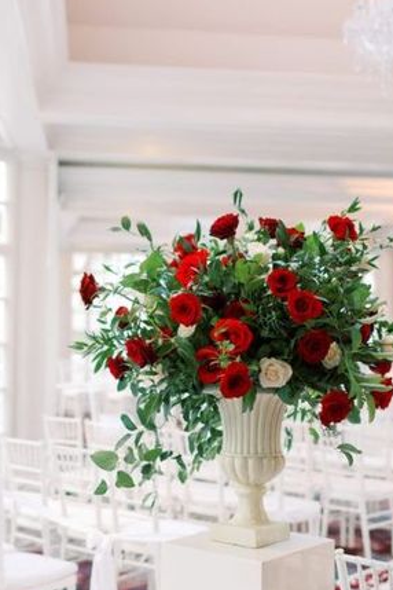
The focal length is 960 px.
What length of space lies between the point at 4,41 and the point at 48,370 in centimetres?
395

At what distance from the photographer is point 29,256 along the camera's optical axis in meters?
8.54

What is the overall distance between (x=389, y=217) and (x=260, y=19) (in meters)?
4.97

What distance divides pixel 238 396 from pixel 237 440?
0.88ft

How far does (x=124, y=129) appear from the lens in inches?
326

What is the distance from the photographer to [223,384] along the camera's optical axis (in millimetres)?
2125

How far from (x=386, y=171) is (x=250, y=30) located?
2.58 m

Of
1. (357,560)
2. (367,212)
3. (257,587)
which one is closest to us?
(257,587)

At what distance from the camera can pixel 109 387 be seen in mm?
12477

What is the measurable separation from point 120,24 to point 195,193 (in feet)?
8.42

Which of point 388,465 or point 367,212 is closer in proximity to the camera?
point 388,465

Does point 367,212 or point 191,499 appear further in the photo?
point 367,212

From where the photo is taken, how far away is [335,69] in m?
7.60

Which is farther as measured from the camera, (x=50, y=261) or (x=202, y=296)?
(x=50, y=261)

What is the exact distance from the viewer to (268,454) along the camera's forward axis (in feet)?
7.80

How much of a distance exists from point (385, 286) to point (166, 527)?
10.3 m

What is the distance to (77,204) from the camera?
10765mm

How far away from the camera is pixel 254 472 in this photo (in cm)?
237

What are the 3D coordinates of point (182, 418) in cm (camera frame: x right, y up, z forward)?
(-4, -33, 257)

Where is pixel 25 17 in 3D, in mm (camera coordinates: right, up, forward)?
(-879, 1428, 5007)

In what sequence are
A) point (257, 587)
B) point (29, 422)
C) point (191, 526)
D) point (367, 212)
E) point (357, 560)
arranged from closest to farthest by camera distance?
point (257, 587), point (357, 560), point (191, 526), point (29, 422), point (367, 212)

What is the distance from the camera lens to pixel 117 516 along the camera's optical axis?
16.6 feet

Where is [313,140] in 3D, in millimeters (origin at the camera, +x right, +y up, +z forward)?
(1031, 1349, 8399)
